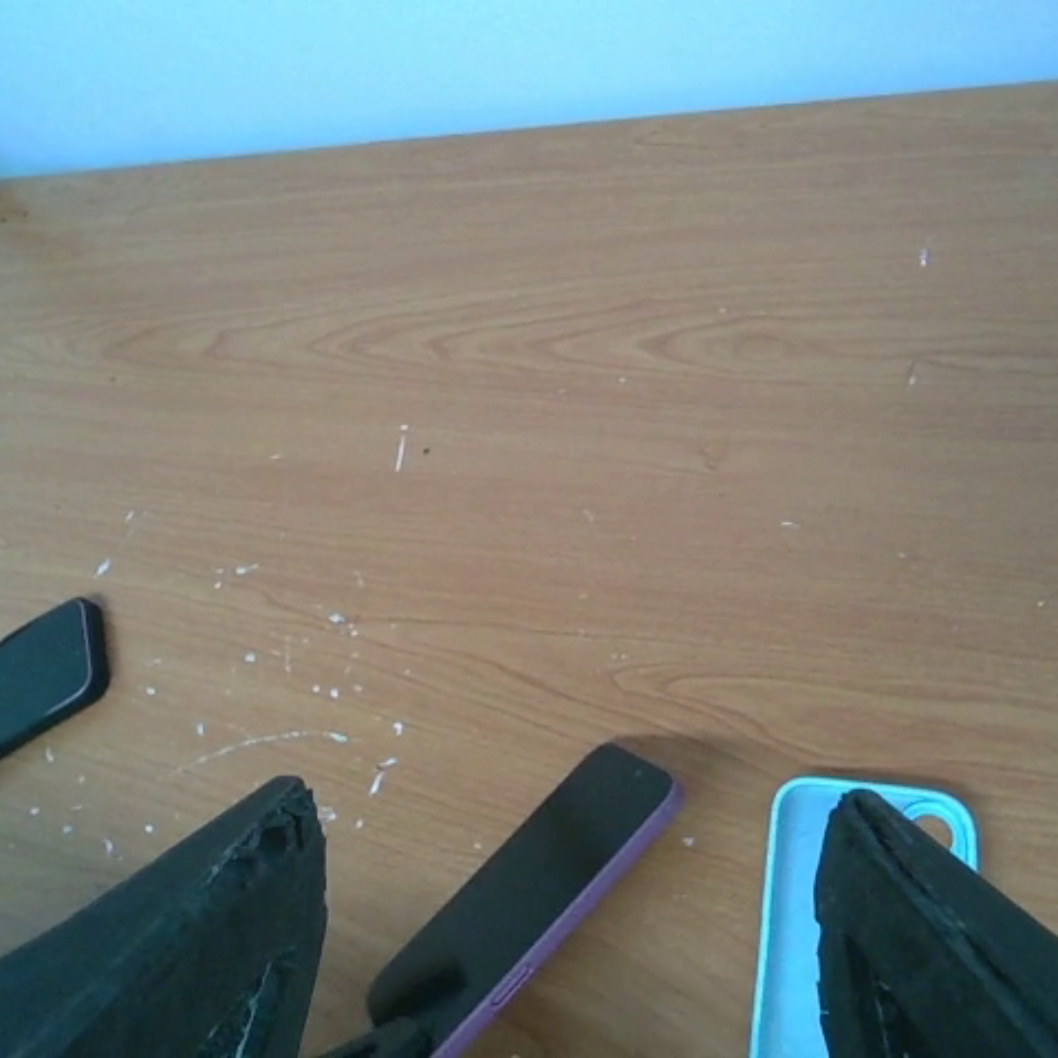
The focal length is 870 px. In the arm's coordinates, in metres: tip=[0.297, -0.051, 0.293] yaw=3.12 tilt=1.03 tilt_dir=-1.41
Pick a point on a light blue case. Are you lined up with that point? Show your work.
Light blue case: at (781, 975)
Spot straight below the gripper: (797, 959)
Offset right in the image ≈ -0.006 m
Offset up in the image ≈ -0.005 m
Image right, in the arm's axes = (cos(yaw), sin(yaw)) = (cos(3.12), sin(3.12)) = (-1.000, 0.022)
Image up, in the arm's axes = (-sin(yaw), cos(yaw)) = (-0.022, -1.000)
Move = offset right × image right + offset up × image up = -0.006 × (-1.000, 0.022) + (-0.005) × (-0.022, -1.000) = (0.006, 0.005) m
New position = tip + move = (0.297, -0.051) + (0.006, 0.005) = (0.303, -0.046) m
Length of the move = √(0.006² + 0.005²) = 0.008 m
Lined up (within 0.02 m)? 0.008 < 0.02, so yes
